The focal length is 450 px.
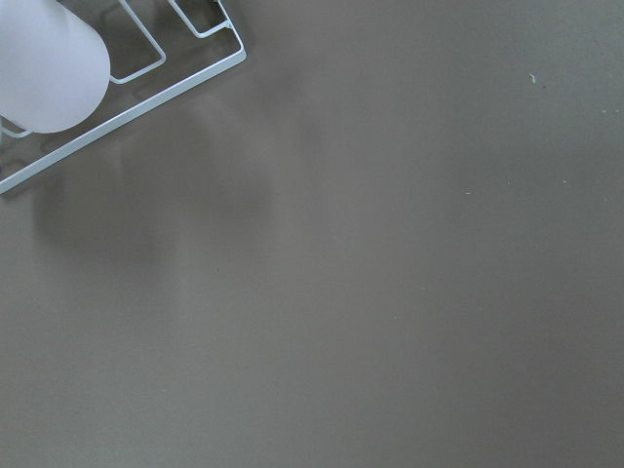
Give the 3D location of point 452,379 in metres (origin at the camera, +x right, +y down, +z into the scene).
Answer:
(0.105, 0.107, 0.339)

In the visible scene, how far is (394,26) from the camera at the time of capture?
1.181 feet

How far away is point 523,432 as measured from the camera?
0.34 m

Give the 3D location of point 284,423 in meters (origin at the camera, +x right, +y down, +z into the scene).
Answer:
(-0.021, 0.140, 0.339)

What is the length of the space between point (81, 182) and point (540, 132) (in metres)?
0.36

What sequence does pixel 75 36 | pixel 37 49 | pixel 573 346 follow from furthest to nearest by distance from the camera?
1. pixel 573 346
2. pixel 75 36
3. pixel 37 49

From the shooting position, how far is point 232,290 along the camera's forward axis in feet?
1.14

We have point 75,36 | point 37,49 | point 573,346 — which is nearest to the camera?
point 37,49

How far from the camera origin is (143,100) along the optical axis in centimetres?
36.0

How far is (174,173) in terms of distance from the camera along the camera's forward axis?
0.35 metres

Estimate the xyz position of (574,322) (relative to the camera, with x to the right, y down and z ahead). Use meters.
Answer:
(0.197, 0.064, 0.340)

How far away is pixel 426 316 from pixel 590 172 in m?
0.17

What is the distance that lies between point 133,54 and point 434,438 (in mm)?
377

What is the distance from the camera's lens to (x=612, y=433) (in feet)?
1.09

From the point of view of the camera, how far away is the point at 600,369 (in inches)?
13.27

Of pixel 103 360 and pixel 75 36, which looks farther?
pixel 103 360

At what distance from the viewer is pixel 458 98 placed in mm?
355

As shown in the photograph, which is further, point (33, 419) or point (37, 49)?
point (33, 419)

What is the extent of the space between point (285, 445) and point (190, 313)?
121 millimetres

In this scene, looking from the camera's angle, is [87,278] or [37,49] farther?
[87,278]

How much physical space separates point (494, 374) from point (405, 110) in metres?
0.21

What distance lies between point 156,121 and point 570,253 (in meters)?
0.34

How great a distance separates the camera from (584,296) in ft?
1.12
